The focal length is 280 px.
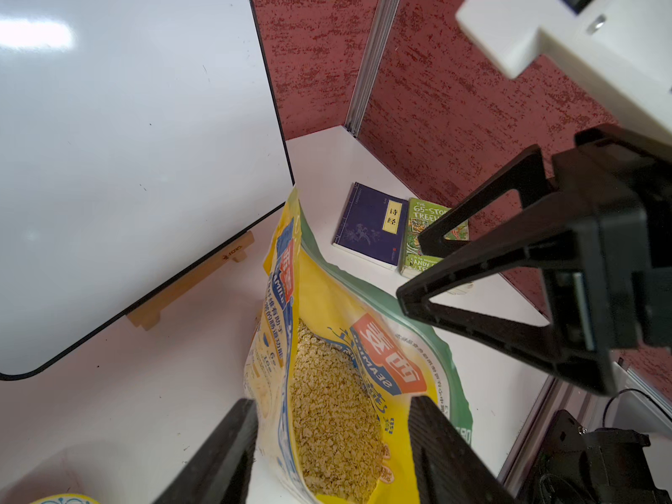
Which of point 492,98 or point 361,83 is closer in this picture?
point 492,98

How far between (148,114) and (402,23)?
587 mm

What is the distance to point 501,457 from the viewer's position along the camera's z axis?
415 mm

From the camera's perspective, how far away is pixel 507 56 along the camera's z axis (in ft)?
0.31

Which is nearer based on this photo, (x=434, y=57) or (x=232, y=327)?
(x=232, y=327)

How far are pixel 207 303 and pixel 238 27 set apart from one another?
1.178 feet

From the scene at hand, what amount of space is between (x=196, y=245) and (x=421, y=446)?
38.5 cm

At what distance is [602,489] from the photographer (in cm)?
30.6

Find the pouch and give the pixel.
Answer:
(326, 297)

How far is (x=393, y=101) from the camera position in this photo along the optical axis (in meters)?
0.73

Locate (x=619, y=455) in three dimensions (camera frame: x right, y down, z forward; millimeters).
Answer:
(304, 204, 308)

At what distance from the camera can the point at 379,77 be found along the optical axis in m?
0.73

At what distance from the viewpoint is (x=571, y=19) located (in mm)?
85

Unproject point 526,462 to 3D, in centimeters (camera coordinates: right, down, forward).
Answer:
(27.6, 28.6, 41.5)

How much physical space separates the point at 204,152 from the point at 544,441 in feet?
2.08

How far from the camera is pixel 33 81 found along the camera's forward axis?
24.0cm

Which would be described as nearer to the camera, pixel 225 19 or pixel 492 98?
pixel 225 19

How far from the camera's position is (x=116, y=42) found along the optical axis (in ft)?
0.90
